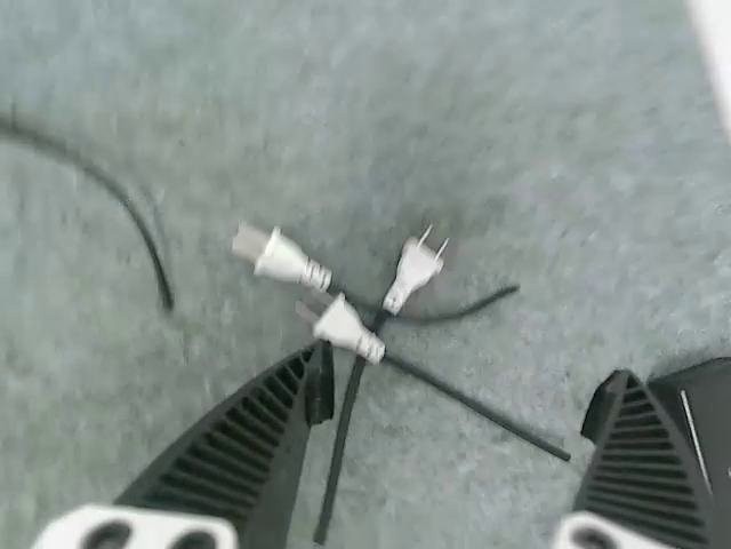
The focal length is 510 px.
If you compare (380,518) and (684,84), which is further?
(684,84)

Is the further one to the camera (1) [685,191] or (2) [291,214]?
(1) [685,191]

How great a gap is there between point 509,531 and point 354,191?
0.213m

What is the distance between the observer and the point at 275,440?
9.5 cm

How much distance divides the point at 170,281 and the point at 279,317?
2.25 inches

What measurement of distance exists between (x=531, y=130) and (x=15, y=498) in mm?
348

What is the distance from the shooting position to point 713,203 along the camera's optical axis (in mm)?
379

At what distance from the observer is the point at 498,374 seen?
0.307 meters

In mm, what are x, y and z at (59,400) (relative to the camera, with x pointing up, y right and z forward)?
(-58, -147, 240)

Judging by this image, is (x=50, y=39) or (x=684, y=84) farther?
(x=684, y=84)

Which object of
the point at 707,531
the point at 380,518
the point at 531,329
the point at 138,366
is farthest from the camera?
the point at 531,329

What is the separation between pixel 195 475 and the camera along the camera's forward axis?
0.085 metres

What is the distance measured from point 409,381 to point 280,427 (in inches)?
7.77

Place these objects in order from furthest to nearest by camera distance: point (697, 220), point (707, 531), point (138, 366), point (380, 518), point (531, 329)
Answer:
1. point (697, 220)
2. point (531, 329)
3. point (380, 518)
4. point (138, 366)
5. point (707, 531)

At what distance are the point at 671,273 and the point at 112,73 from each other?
14.47 inches

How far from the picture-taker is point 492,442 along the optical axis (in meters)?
0.300

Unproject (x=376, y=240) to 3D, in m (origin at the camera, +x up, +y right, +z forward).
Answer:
(0.020, 0.000, 0.297)

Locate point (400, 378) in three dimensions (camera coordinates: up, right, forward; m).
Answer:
(-0.058, 0.013, 0.289)

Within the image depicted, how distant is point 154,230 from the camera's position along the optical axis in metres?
0.263

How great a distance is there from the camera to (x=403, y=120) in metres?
0.316

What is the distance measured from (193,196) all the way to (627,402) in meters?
0.231

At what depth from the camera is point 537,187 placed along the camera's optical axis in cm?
33.7

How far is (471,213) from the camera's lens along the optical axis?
0.319m
